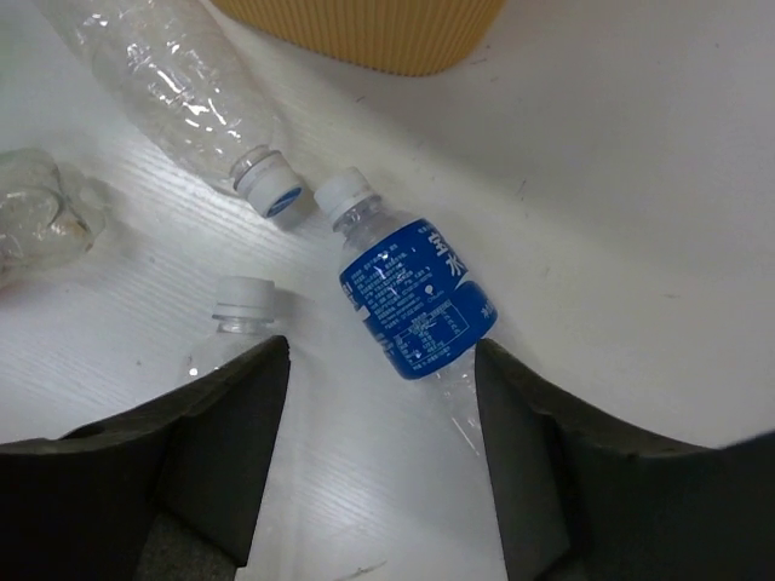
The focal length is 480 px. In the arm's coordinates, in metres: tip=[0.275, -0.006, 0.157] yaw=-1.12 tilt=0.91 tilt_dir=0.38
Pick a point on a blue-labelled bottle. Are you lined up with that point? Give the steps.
Blue-labelled bottle: pixel (409, 287)
Spot straight below the gripper: (369, 331)
Offset right in the image ≈ 0.018 m
Offset up in the image ≈ 0.022 m
Image right, in the arm's axes = (cos(yaw), sin(yaw)) = (cos(-1.12), sin(-1.12)) = (0.436, -0.900)
Image up, in the arm's axes = (-sin(yaw), cos(yaw)) = (0.900, 0.436)
Move = offset right × image right + offset up × image up = 0.018 × (0.436, -0.900) + 0.022 × (0.900, 0.436) = (0.028, -0.007) m
New position = tip + move = (0.275, -0.006) + (0.028, -0.007) = (0.303, -0.013) m
Distance to move = √(0.028² + (-0.007)²) = 0.029 m
Lined up (within 0.02 m)? 0.029 ≥ 0.02, so no
